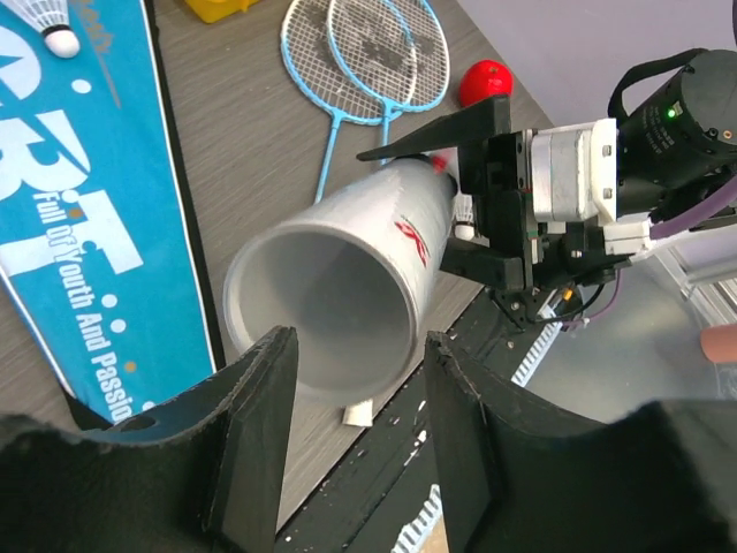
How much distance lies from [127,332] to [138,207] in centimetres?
12.0

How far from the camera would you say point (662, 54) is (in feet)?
2.122

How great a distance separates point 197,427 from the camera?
6.6cm

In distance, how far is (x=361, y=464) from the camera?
0.473 meters

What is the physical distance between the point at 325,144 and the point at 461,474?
520 mm

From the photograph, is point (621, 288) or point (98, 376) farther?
point (621, 288)

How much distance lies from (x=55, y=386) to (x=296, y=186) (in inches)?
12.15

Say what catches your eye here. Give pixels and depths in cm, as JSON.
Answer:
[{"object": "bag", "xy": [81, 229], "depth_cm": 40.2}]

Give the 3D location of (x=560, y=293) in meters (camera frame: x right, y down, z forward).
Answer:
(0.286, 0.021, 0.675)

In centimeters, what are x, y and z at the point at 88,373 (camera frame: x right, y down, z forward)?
(-23.3, 7.8, 37.1)

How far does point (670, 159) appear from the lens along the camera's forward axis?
0.252m

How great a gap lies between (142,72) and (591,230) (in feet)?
1.515

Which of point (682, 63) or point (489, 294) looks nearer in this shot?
point (682, 63)

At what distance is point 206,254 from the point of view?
0.463 metres

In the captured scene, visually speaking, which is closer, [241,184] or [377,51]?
[241,184]

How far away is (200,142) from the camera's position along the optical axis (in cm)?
49.3

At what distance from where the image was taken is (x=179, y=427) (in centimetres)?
6.8

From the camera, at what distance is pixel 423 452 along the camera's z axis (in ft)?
1.664
